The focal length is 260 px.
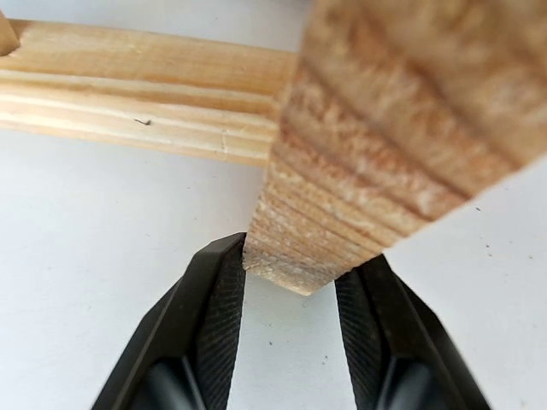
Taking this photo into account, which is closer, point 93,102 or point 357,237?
point 357,237

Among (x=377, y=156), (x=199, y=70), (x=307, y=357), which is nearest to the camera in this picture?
(x=377, y=156)

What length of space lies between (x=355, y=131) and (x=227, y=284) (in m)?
0.051

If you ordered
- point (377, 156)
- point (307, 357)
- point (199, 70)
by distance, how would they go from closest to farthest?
point (377, 156) → point (307, 357) → point (199, 70)

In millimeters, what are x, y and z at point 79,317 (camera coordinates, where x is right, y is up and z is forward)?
(-66, -31, 85)

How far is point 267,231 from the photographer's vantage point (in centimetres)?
6.4

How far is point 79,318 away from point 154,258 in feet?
0.094

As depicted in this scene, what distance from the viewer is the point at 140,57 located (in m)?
0.108

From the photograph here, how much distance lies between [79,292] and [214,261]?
0.188 feet

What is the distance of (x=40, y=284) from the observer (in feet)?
0.291

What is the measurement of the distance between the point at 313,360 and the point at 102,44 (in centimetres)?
15.1

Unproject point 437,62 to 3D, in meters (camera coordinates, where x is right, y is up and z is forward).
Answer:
(0.017, 0.017, 0.028)

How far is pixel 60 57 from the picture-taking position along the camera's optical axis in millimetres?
107

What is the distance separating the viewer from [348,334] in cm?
7.7

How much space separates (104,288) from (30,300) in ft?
0.079

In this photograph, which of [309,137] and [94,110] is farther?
[94,110]

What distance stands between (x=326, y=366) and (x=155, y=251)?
7.1 cm

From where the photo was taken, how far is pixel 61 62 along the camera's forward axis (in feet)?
0.345

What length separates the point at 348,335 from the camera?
0.252 ft

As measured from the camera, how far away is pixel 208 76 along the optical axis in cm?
10.5

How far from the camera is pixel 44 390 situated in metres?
0.076

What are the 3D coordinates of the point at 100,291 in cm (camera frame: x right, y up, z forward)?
(-6.2, -2.4, 8.9)

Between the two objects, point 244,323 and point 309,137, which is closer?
point 309,137
